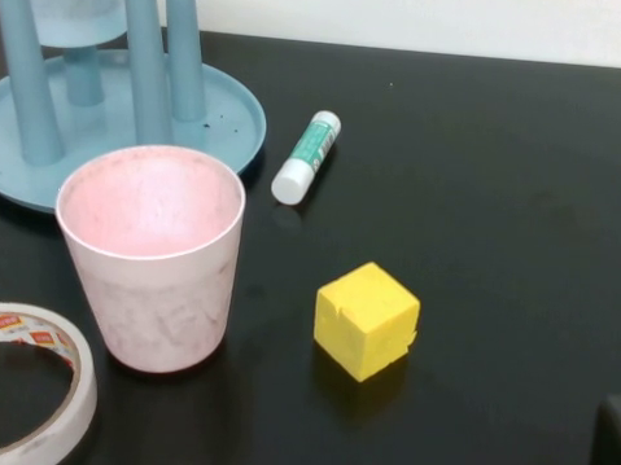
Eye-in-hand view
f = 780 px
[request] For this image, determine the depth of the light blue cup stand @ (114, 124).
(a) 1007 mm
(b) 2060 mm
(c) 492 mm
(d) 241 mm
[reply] (c)
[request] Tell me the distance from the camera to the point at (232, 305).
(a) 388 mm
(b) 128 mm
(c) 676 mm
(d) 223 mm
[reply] (a)
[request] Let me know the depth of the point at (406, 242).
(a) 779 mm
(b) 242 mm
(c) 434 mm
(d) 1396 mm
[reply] (c)
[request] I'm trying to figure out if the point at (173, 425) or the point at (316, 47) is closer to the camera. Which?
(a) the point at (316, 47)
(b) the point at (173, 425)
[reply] (b)
